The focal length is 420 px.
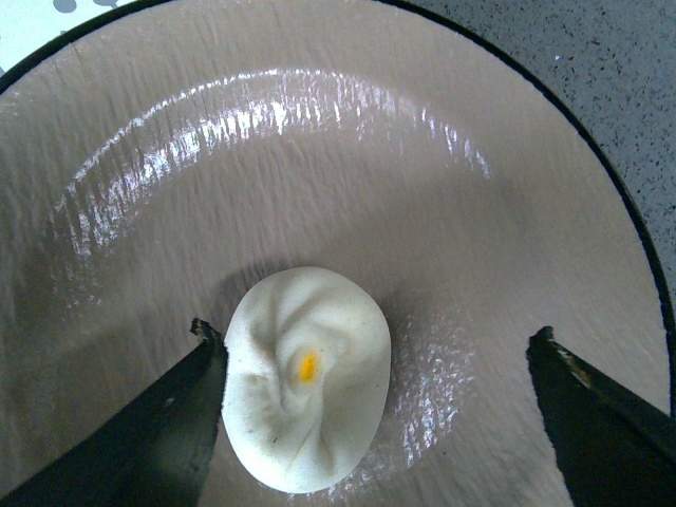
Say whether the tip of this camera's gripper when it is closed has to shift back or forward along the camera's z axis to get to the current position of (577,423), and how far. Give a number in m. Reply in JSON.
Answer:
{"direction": "back", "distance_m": 0.019}

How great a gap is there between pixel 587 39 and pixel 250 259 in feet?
0.695

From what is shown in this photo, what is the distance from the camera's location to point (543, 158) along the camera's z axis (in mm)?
145

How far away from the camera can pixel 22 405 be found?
0.351 ft

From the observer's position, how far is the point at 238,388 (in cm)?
11.2

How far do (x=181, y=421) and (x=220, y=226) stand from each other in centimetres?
7.3

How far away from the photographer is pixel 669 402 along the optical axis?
0.130m

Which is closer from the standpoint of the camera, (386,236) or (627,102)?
(386,236)

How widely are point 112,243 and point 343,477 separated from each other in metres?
0.097

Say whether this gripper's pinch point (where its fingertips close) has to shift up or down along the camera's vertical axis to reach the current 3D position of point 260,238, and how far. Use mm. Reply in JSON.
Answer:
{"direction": "up", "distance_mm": 29}

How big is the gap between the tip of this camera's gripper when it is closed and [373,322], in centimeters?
2.8

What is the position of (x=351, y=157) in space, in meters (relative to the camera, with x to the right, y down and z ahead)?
(0.005, -0.036, 0.149)

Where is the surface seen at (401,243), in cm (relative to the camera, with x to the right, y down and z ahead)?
(2.3, -0.6, 14.9)

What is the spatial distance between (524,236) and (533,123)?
39 mm

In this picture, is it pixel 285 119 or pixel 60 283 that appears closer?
pixel 60 283

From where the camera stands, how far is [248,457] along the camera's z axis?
4.26 inches

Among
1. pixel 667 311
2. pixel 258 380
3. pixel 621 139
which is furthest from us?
pixel 621 139

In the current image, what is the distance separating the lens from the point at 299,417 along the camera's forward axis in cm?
11.3

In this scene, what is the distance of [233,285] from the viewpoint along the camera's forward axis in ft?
0.445

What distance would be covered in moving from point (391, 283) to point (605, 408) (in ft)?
0.260

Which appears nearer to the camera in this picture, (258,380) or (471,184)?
(258,380)

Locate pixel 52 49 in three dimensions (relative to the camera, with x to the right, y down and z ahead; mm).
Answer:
(-78, -58, 115)

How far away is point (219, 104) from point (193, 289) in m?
0.061

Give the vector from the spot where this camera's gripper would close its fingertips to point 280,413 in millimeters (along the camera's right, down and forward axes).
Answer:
(-24, 19, 10)

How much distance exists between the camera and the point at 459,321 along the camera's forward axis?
0.145 m

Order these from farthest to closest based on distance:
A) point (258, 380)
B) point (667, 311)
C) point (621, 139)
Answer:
point (621, 139)
point (667, 311)
point (258, 380)

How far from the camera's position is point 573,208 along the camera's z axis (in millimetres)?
143
